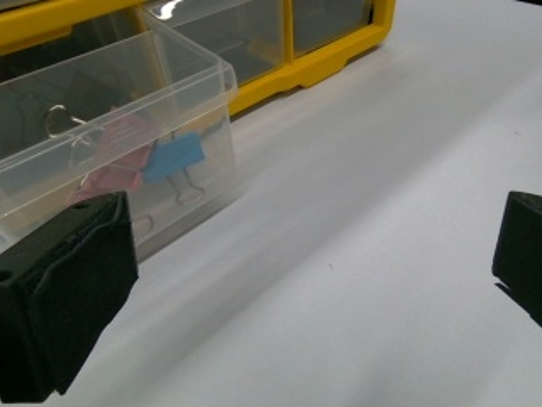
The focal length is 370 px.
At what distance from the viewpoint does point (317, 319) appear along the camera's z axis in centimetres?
19.1

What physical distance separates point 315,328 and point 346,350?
19 mm

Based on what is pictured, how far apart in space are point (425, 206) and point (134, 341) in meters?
0.192

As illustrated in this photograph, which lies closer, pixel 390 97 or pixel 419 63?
pixel 390 97

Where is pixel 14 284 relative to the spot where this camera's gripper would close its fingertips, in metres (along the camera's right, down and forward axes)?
(-0.056, 0.011, -0.051)

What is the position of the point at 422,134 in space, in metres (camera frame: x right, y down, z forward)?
(0.122, -0.055, 0.289)

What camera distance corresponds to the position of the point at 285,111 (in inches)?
12.76

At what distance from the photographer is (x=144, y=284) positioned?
214 mm

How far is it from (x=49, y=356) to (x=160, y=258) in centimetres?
16.3

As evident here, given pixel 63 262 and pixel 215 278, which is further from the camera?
pixel 215 278

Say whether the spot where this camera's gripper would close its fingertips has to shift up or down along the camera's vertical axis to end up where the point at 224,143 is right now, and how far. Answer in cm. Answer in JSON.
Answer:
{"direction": "up", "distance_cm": 3.5}

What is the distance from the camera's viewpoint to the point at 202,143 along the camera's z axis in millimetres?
195

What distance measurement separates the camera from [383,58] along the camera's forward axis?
1.247 feet

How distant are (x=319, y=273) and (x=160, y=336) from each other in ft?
0.299

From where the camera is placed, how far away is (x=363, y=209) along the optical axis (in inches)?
9.46

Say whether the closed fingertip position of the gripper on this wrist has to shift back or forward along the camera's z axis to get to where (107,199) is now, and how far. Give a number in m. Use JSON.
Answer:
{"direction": "back", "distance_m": 0.024}

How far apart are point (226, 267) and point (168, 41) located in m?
0.132

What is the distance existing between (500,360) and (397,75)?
273 mm

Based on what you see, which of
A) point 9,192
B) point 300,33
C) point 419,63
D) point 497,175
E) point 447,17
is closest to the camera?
point 9,192

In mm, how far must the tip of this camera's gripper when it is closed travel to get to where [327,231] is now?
122

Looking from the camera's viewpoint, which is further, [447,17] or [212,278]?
[447,17]

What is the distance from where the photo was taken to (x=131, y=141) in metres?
0.159

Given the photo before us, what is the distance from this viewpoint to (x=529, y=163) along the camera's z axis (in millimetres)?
259

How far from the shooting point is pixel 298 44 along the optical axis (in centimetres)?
32.9

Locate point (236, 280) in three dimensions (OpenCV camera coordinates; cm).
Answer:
(-2.0, 4.4, 21.1)

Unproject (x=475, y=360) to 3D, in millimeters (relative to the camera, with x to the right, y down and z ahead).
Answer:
(98, 75, 170)

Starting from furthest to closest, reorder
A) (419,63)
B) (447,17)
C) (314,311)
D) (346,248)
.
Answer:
(447,17) > (419,63) > (346,248) > (314,311)
